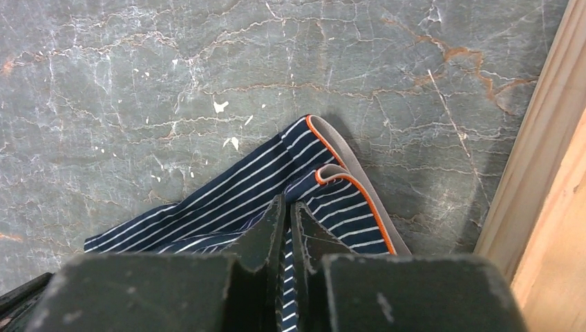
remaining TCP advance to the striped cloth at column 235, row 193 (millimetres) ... 25
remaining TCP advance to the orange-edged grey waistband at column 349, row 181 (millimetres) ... 8
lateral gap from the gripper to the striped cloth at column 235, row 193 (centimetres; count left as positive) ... 3
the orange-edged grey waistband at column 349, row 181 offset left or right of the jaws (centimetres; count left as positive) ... -3
